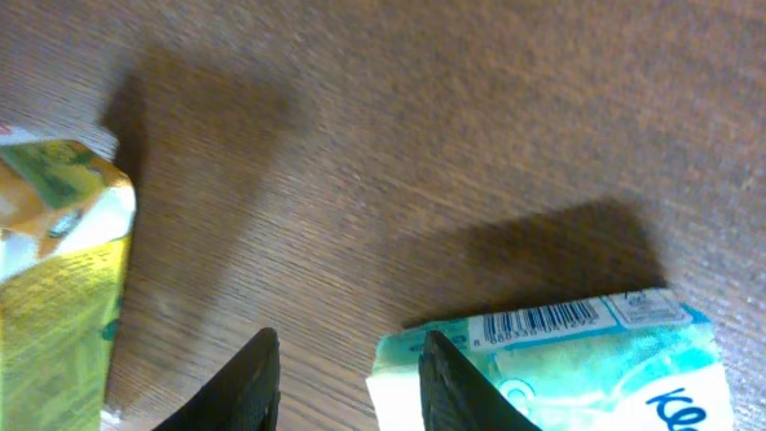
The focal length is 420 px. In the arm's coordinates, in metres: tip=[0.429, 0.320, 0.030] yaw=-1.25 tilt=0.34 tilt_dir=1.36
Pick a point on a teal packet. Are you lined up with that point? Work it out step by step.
Teal packet: at (601, 361)
Going straight down, the gripper lands at: (382, 282)
Gap right in the image ≈ 0.055 m
Gap up in the image ≈ 0.000 m
Image right, in the arm's axes = (cos(yaw), sin(yaw)) = (cos(-1.25), sin(-1.25)) = (0.315, -0.949)
Image up, in the arm's axes = (-sin(yaw), cos(yaw)) = (0.949, 0.315)
Move = gap right × image right + gap up × image up = 0.055 × (0.315, -0.949) + 0.000 × (0.949, 0.315) = (0.017, -0.052) m
Target = tip + move = (0.429, 0.320) + (0.017, -0.052) = (0.446, 0.268) m
Distance to move = √(0.017² + (-0.052)²) = 0.055 m
Lined up (within 0.02 m)? 0.055 ≥ 0.02, so no
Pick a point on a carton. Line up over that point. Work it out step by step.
Carton: at (36, 202)
Going straight down, the gripper lands at: (382, 282)
Gap right in the image ≈ -0.077 m
Gap up in the image ≈ 0.030 m
Image right, in the arm's axes = (cos(yaw), sin(yaw)) = (cos(-1.25), sin(-1.25)) = (0.315, -0.949)
Image up, in the arm's axes = (-sin(yaw), cos(yaw)) = (0.949, 0.315)
Move = gap right × image right + gap up × image up = -0.077 × (0.315, -0.949) + 0.030 × (0.949, 0.315) = (0.004, 0.083) m
Target = tip + move = (0.429, 0.320) + (0.004, 0.083) = (0.433, 0.403) m
Distance to move = √(0.004² + 0.083²) = 0.083 m
Lined up already (within 0.02 m)? 0.083 ≥ 0.02, so no
